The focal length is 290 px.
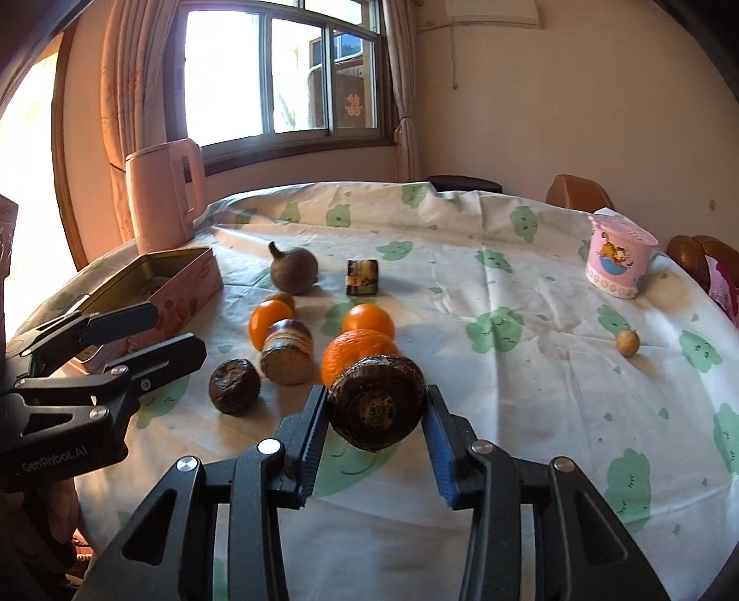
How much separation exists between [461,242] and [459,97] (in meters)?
2.382

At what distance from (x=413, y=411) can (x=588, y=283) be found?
325mm

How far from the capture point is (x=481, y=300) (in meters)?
0.249

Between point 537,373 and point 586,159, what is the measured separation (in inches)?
95.91

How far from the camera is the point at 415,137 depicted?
2.043 m

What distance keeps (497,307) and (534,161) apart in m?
2.348

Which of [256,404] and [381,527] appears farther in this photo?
[256,404]

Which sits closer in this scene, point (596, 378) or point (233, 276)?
point (596, 378)

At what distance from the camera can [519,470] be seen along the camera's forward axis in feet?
0.222

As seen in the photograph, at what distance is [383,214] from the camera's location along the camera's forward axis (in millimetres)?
412

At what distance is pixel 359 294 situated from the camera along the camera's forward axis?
0.262 metres

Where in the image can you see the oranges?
(366,323)

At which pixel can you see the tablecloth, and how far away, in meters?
(531, 393), 0.160 meters

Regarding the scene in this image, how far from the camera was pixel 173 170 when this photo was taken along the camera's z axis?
381mm

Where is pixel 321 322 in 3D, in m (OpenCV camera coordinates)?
(-0.043, 0.003, 0.233)

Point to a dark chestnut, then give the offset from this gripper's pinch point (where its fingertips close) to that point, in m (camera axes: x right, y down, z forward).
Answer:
[376, 402], offset (0.000, -0.005, -0.027)

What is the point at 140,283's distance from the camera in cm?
29.7

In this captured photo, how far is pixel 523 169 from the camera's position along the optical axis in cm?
187.7

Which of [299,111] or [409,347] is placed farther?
[299,111]

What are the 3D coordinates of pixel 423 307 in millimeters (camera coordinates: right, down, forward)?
(45, -10, 246)
